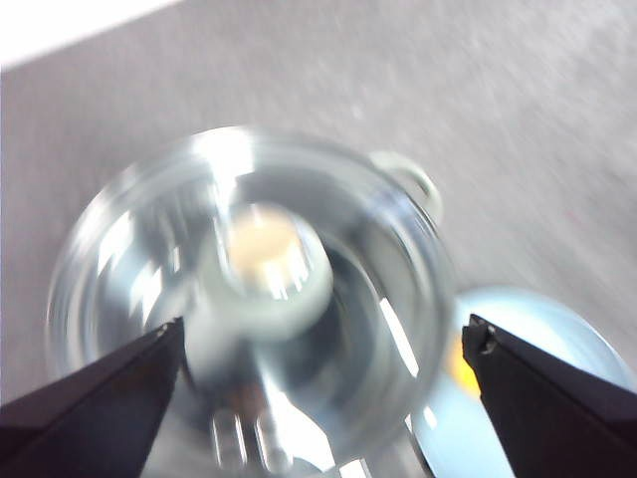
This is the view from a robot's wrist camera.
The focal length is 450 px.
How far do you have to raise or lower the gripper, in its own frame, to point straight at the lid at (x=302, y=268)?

0.026 meters down

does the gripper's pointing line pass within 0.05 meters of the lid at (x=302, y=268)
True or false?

true

